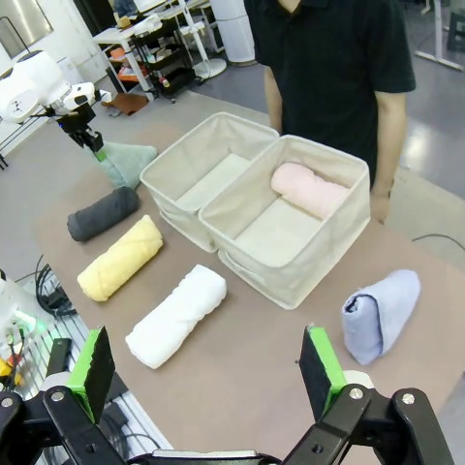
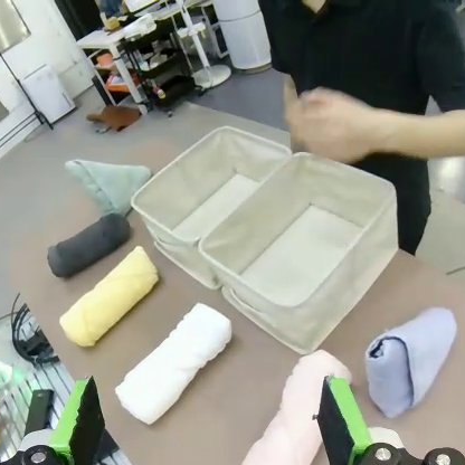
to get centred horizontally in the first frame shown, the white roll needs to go right.
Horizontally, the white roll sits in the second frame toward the left.
